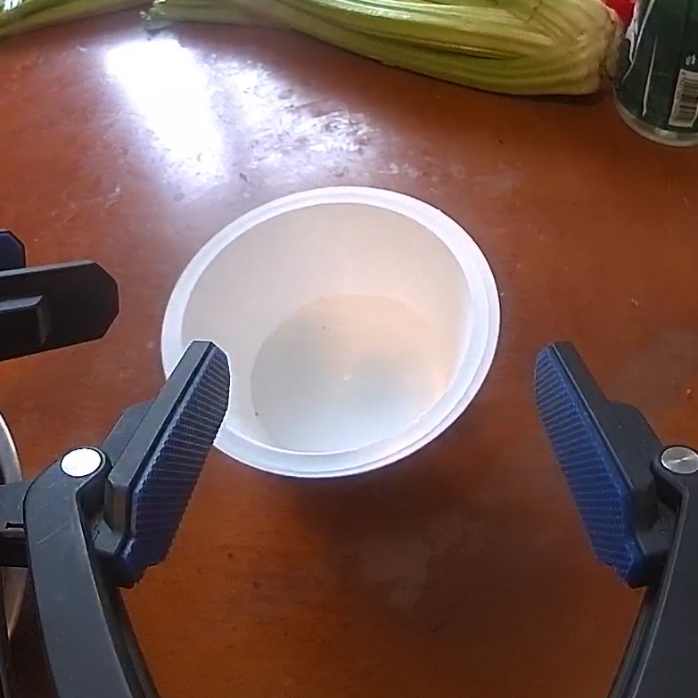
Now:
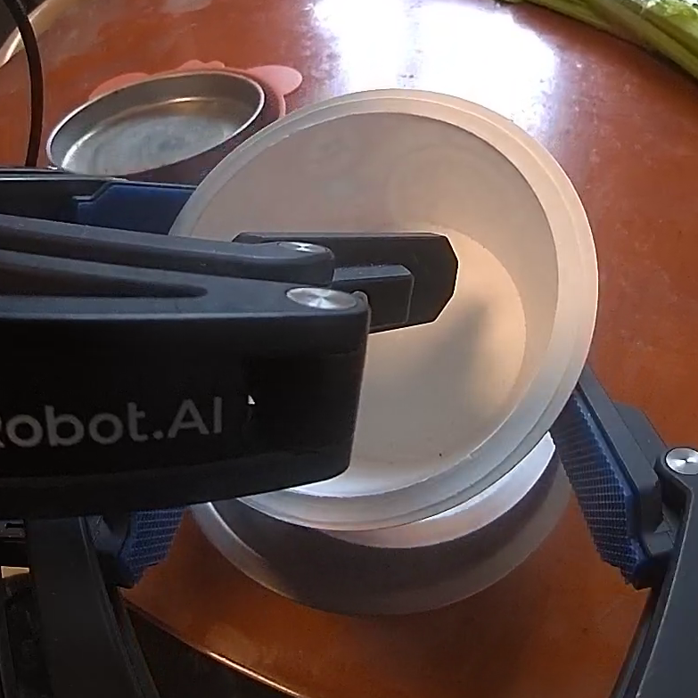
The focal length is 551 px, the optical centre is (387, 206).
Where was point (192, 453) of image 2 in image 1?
on the gripper
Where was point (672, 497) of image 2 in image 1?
on the gripper
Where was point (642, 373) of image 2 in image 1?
hidden
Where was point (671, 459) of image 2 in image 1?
on the gripper
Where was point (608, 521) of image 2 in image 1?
on the gripper
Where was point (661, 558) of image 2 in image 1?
on the gripper
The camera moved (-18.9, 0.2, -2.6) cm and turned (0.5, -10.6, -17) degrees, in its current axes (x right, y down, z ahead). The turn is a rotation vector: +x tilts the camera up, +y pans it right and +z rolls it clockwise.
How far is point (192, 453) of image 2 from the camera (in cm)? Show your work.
Same point in image 1: it moves with the camera, so can't triangulate
Estimated depth ~ 4.5 cm
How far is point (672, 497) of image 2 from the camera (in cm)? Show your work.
Same point in image 1: it moves with the camera, so can't triangulate
Estimated depth ~ 6.8 cm
